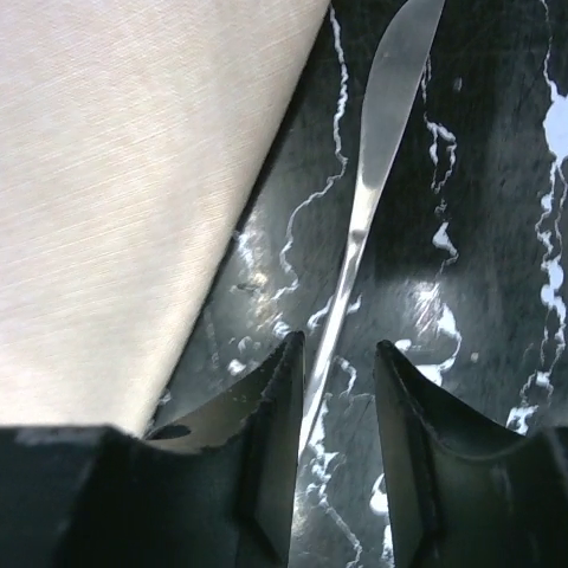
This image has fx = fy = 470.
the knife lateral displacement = right: 2 cm
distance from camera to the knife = 14 cm
